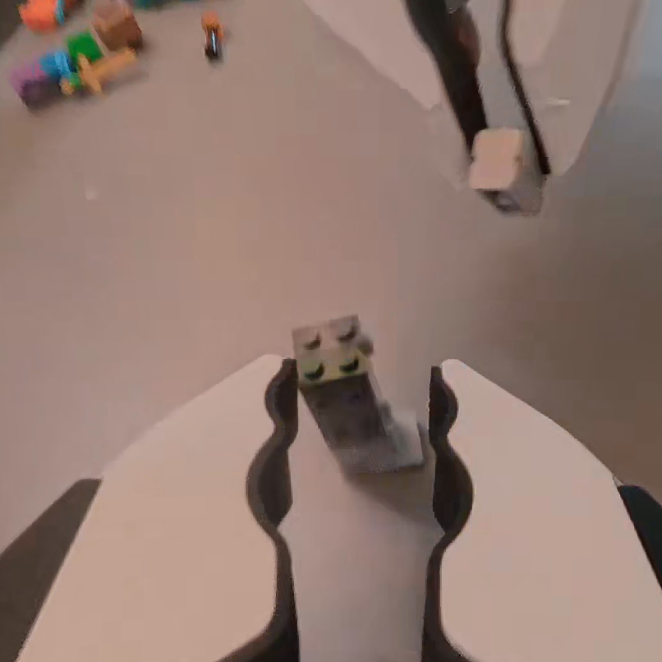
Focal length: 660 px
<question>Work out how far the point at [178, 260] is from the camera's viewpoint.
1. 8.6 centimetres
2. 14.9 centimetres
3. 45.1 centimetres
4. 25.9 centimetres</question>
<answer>4. 25.9 centimetres</answer>
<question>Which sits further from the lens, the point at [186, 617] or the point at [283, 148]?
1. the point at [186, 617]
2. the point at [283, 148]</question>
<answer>2. the point at [283, 148]</answer>
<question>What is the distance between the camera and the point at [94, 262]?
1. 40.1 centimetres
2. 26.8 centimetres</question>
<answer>2. 26.8 centimetres</answer>
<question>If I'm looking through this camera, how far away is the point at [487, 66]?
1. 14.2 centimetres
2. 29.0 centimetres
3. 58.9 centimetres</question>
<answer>2. 29.0 centimetres</answer>
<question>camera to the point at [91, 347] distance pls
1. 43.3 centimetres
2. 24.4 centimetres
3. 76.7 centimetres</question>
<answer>2. 24.4 centimetres</answer>
